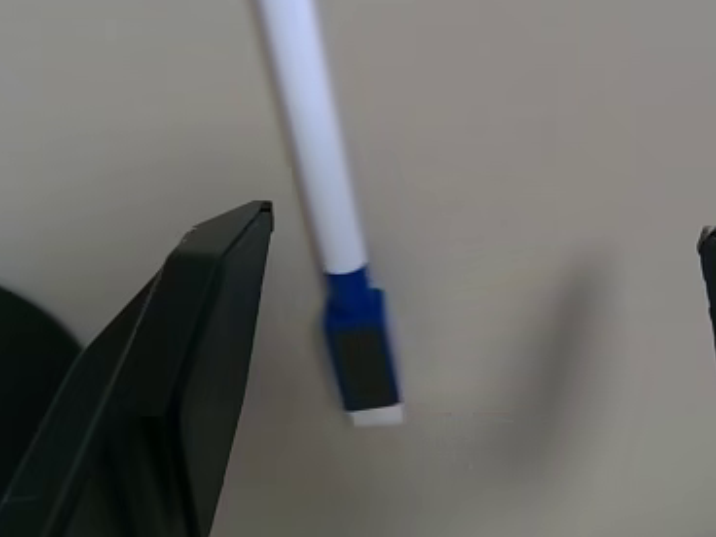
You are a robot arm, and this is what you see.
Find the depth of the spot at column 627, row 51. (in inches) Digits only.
6.1
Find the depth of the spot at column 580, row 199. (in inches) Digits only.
6.8
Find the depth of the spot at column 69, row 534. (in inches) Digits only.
2.9
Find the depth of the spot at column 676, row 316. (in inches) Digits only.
7.5
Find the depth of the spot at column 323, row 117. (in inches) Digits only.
6.3
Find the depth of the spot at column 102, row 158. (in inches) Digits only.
6.5
